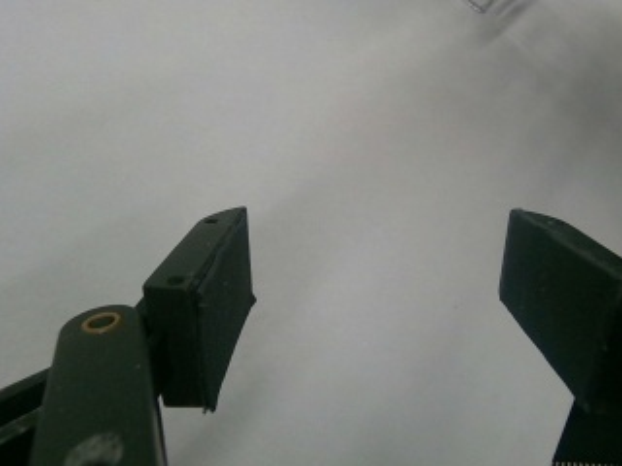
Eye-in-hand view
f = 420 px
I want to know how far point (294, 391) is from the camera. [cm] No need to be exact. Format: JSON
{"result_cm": 15}
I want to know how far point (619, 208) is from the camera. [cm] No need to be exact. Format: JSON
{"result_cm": 26}
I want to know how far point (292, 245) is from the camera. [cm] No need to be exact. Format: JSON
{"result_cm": 18}
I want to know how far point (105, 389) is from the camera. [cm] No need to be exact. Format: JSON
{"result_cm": 6}
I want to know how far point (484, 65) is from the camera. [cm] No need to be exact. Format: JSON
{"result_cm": 28}
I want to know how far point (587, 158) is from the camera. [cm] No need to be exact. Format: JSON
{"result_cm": 27}
